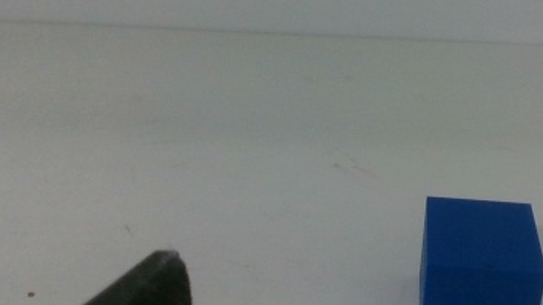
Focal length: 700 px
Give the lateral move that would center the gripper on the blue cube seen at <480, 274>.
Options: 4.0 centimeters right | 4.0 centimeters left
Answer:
4.0 centimeters right
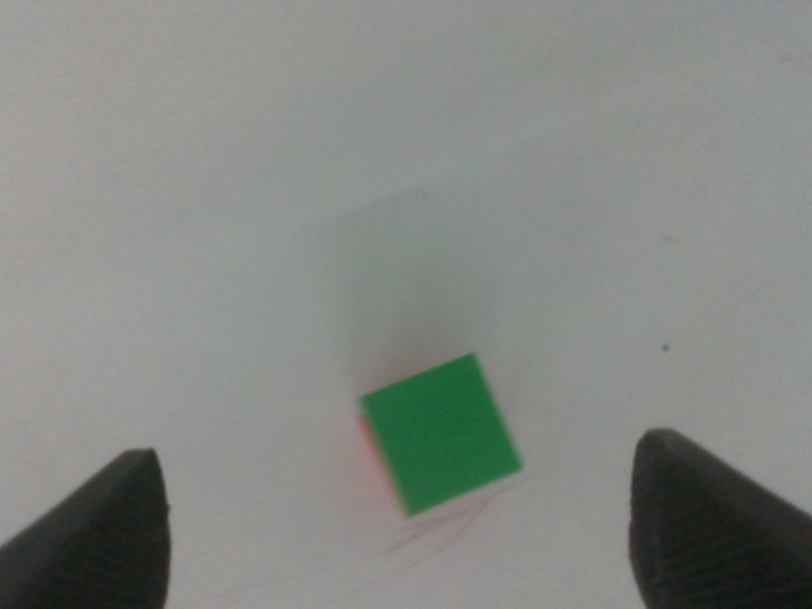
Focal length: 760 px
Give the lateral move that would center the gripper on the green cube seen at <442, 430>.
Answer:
1.8 centimeters right
